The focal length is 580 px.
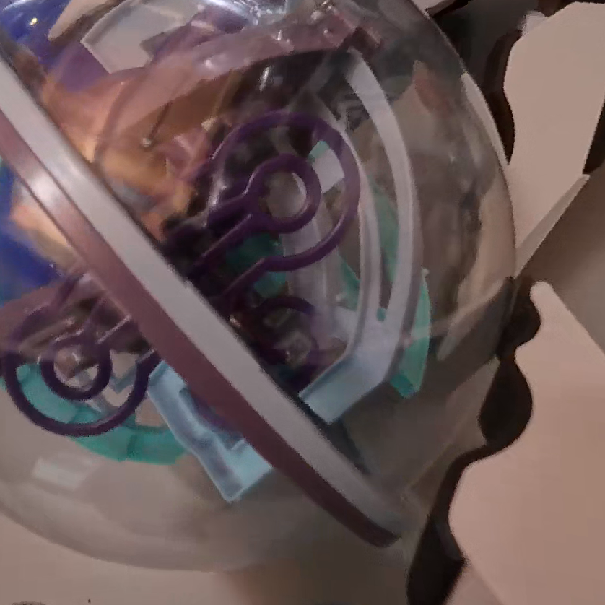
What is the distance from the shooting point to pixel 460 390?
0.119 metres

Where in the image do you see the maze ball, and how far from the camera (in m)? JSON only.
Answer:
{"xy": [183, 219], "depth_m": 0.090}

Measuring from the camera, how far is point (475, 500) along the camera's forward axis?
79mm

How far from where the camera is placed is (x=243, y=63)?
0.322 feet

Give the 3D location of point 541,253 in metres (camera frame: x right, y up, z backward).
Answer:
(0.084, 0.018, -0.236)

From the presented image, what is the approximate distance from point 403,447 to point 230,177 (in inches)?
2.23

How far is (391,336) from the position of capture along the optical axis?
0.103 metres

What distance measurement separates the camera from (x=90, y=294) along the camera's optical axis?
0.086 m

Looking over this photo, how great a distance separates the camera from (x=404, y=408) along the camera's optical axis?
107 mm

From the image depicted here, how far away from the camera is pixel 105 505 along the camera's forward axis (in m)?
0.098

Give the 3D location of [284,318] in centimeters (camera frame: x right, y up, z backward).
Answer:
(-0.4, -0.3, -9.6)

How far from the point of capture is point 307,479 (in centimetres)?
8.5
